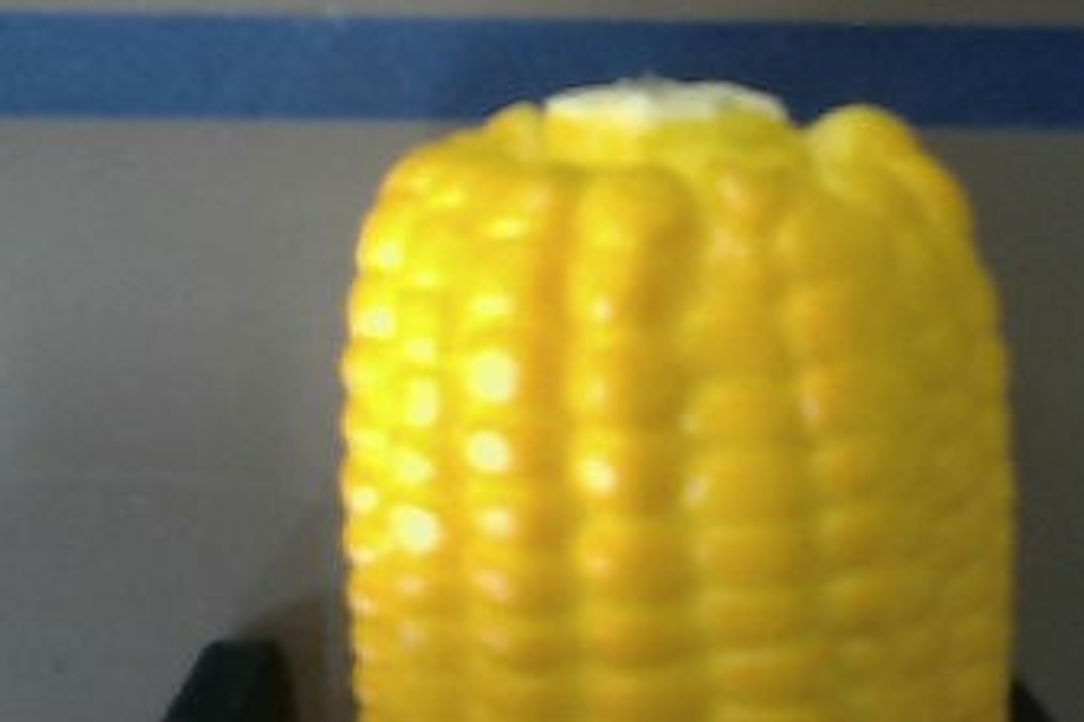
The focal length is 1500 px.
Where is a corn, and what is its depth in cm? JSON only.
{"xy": [674, 471], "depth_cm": 9.5}
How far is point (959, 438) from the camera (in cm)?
10.2
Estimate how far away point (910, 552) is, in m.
0.10
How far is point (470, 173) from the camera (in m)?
0.10
